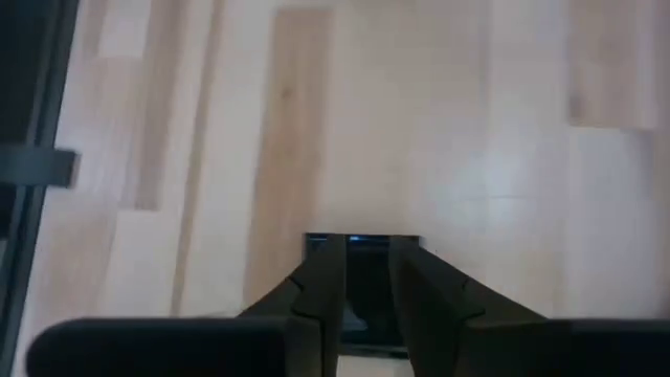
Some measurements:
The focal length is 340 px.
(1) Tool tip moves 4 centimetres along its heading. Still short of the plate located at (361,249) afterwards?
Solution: yep
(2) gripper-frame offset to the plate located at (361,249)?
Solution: 0.3 centimetres to the right; 4.0 centimetres down; 6.9 centimetres forward
